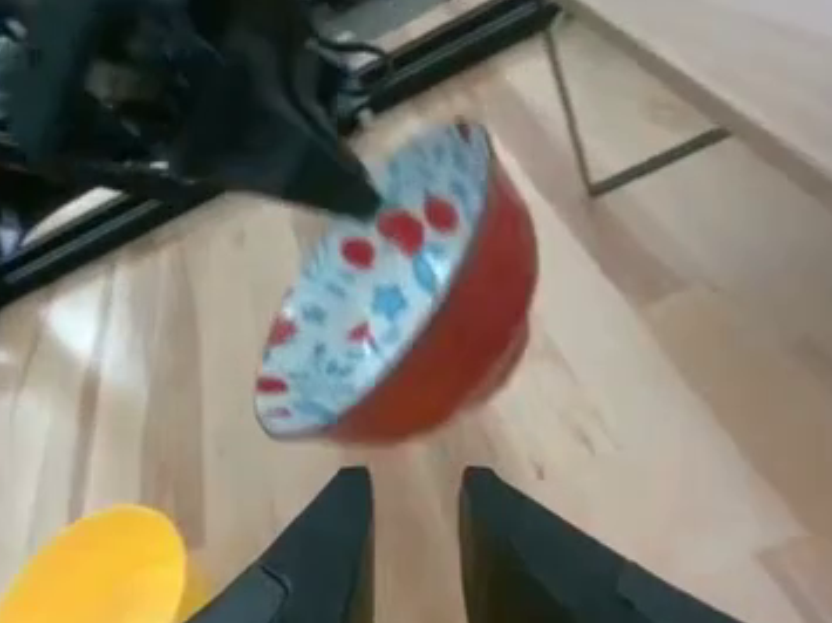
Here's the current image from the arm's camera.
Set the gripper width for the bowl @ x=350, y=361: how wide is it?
My estimate is 101 mm.
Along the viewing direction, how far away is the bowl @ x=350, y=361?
Close to 279 mm.
